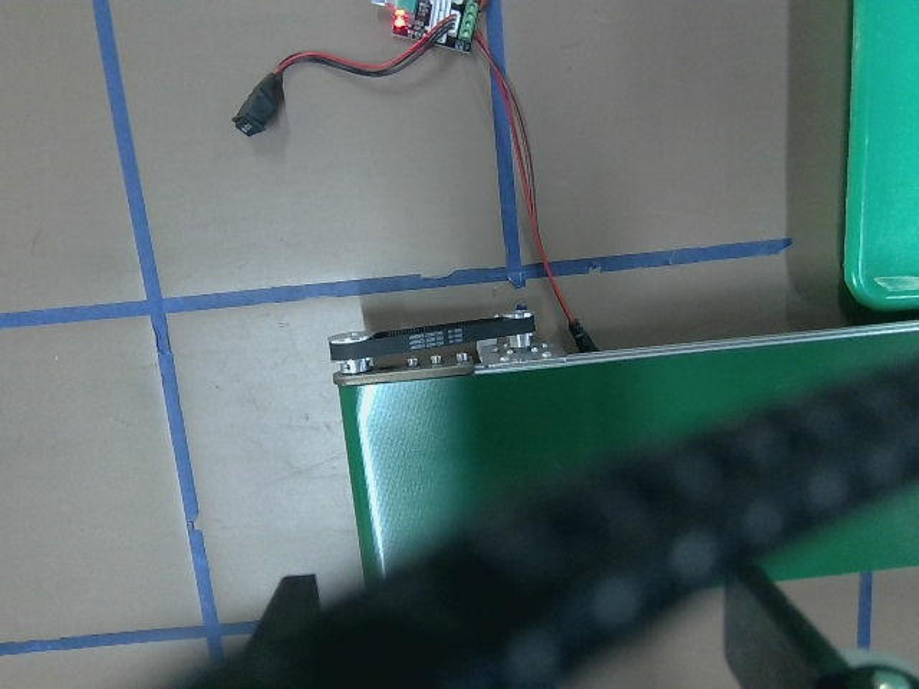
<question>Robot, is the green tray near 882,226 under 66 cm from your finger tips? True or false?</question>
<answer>true</answer>
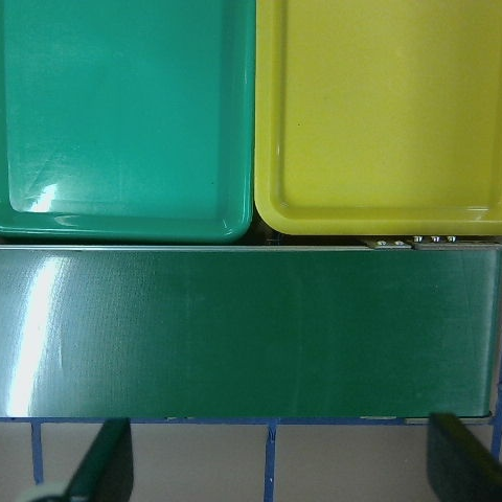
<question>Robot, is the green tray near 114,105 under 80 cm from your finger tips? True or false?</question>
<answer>true</answer>
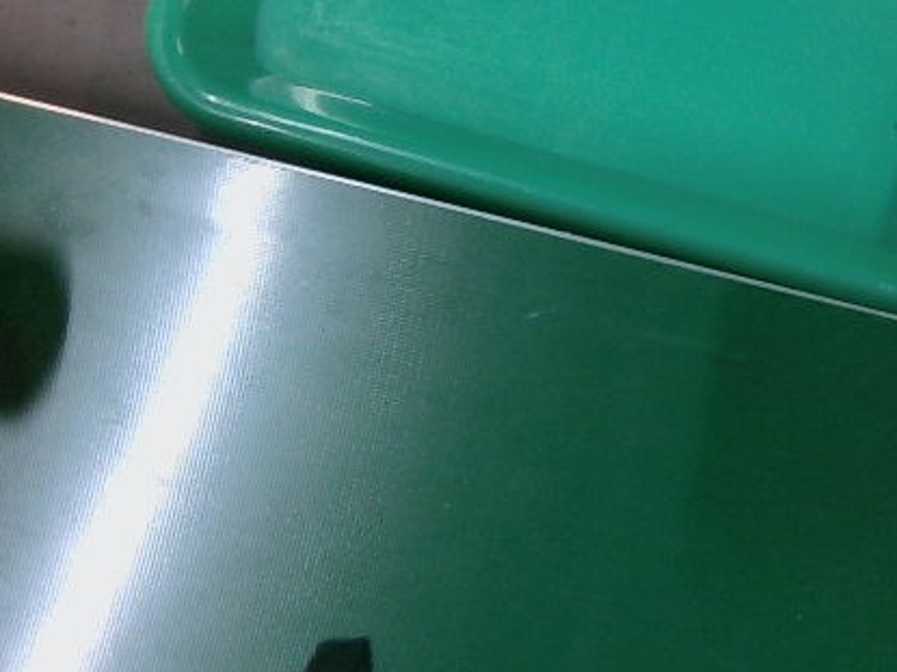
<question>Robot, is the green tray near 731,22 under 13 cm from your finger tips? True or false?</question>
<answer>false</answer>
